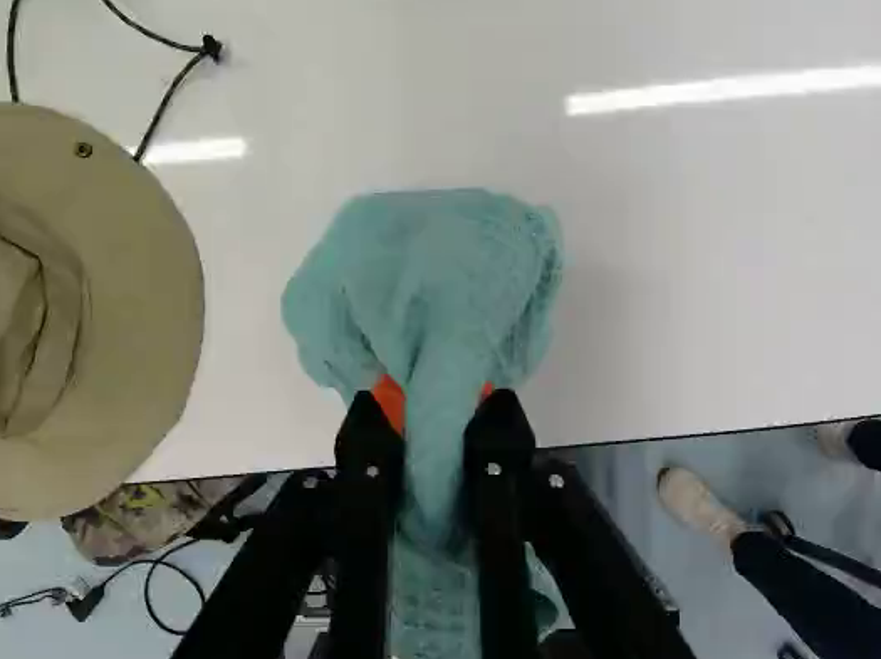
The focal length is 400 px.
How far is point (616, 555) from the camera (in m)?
0.099
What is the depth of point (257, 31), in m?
0.302
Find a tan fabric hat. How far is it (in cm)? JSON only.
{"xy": [131, 277], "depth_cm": 29.2}
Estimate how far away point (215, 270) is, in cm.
30.5
